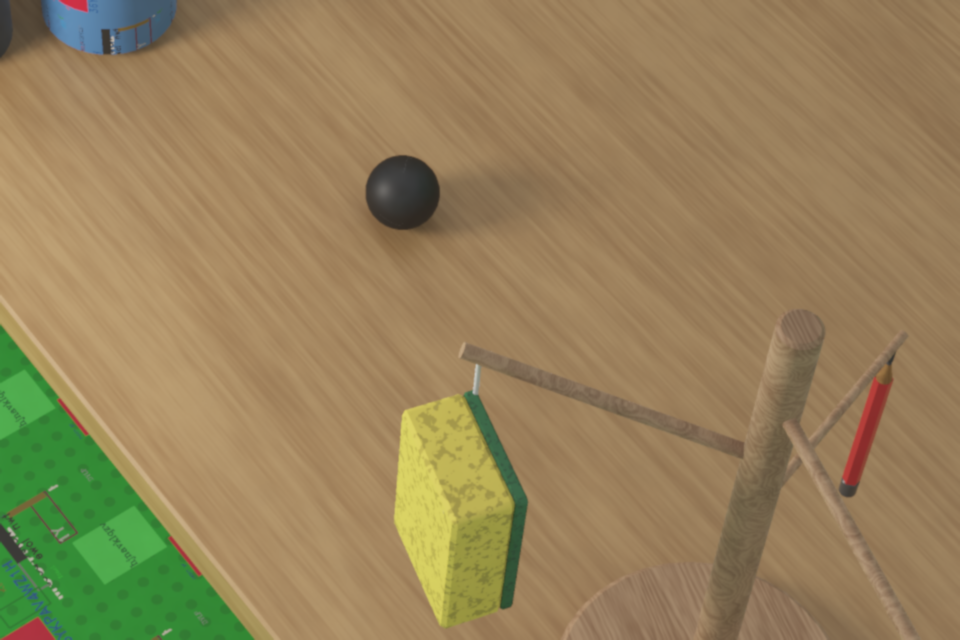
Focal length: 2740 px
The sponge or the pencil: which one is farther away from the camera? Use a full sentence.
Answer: Of the sponge and the pencil, the one with the larger depth is the pencil.
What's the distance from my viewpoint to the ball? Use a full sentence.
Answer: Along the camera's viewing axis, the ball is 154 cm out.
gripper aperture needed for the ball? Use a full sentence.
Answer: The span of the ball from edge to edge is 4 cm.
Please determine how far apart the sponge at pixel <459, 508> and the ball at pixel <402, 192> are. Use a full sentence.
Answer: distance from the sponge at pixel <459, 508> to the ball at pixel <402, 192> is roughly 40 cm
